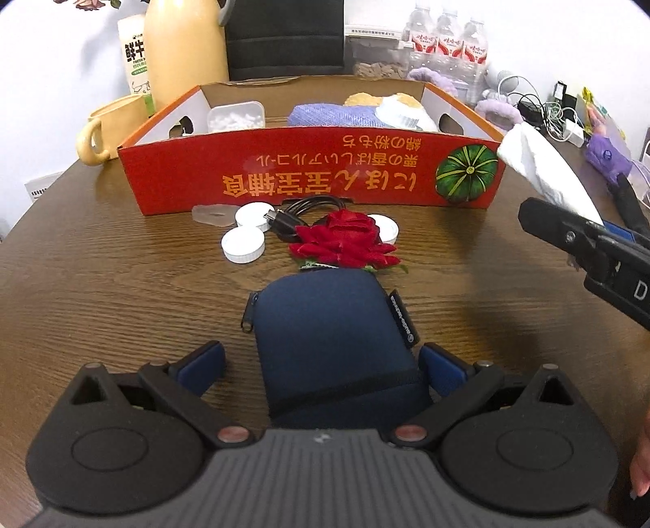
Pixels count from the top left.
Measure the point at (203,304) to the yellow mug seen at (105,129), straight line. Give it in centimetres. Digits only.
34.6

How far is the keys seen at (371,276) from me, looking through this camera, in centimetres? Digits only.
Keys not visible.

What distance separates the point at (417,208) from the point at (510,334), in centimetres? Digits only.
13.0

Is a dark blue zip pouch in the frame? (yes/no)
Yes.

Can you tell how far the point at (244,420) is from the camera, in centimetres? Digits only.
13.1

